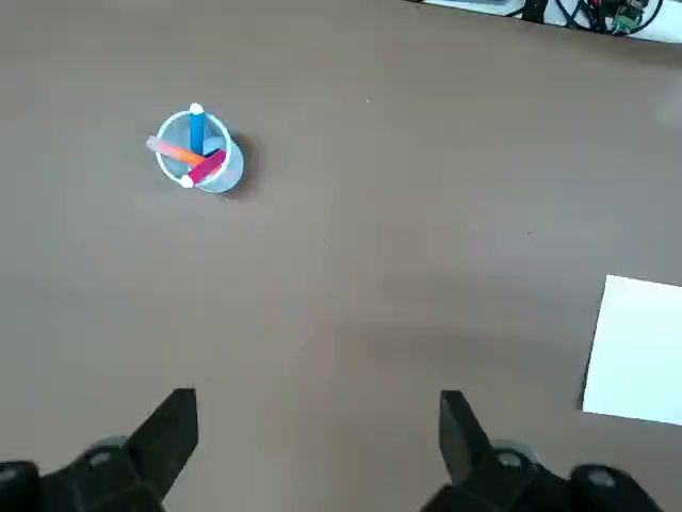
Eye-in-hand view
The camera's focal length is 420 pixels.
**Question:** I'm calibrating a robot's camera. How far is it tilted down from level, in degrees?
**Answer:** 87

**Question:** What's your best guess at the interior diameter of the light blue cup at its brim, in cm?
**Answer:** 8.3

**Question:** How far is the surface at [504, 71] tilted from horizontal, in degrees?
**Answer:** 0

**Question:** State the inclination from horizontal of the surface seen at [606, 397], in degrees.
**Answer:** 0

